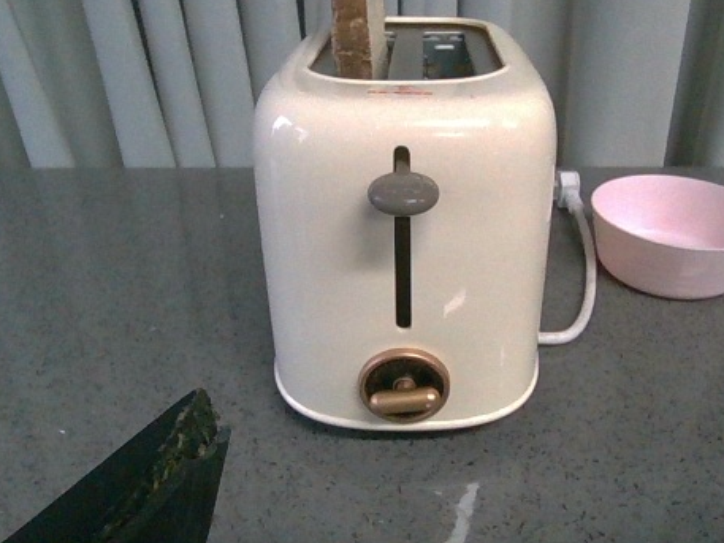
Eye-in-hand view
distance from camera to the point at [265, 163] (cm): 24
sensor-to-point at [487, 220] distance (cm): 24
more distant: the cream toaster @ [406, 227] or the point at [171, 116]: point at [171, 116]
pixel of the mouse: not in frame
